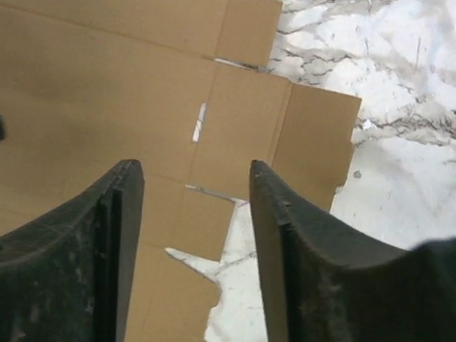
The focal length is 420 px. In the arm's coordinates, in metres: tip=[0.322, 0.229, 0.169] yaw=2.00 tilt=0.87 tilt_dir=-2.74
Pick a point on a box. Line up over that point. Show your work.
Box: at (97, 38)
Going straight down, the gripper lands at: (194, 142)
Error right in the picture ≈ -0.068 m
Error up in the picture ≈ 0.074 m
Picture right, in the arm's axes = (cos(yaw), sin(yaw)) = (cos(2.00), sin(2.00)) = (-0.416, 0.909)
Picture up, in the arm's axes = (-sin(yaw), cos(yaw)) = (-0.909, -0.416)
Move = error right × picture right + error up × picture up = -0.068 × (-0.416, 0.909) + 0.074 × (-0.909, -0.416) = (-0.039, -0.093) m
Goal = tip + move = (0.322, 0.229) + (-0.039, -0.093) = (0.283, 0.136) m
Length of the move = √((-0.039)² + (-0.093)²) = 0.101 m
Already lined up (within 0.02 m)? 0.101 ≥ 0.02, so no
